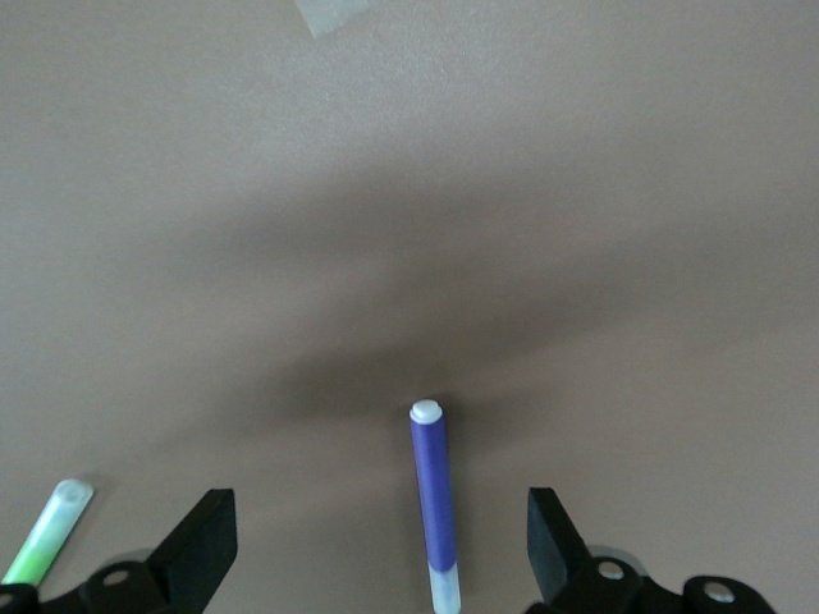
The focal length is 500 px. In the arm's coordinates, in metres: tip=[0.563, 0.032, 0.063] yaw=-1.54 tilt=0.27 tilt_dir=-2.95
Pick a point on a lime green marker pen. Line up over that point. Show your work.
Lime green marker pen: at (67, 504)
Spot straight below the gripper: (383, 392)
Error right in the picture ≈ -0.155 m
Error up in the picture ≈ -0.049 m
Picture right, in the arm's axes = (cos(yaw), sin(yaw)) = (cos(-1.54), sin(-1.54)) = (0.031, -1.000)
Picture up, in the arm's axes = (-sin(yaw), cos(yaw)) = (1.000, 0.031)
Move = error right × picture right + error up × picture up = -0.155 × (0.031, -1.000) + (-0.049) × (1.000, 0.031) = (-0.054, 0.153) m
New position = tip + move = (0.563, 0.032) + (-0.054, 0.153) = (0.509, 0.185) m
Distance to move = √((-0.054)² + 0.153²) = 0.162 m
Lined up to begin with (within 0.02 m)? 0.162 ≥ 0.02, so no
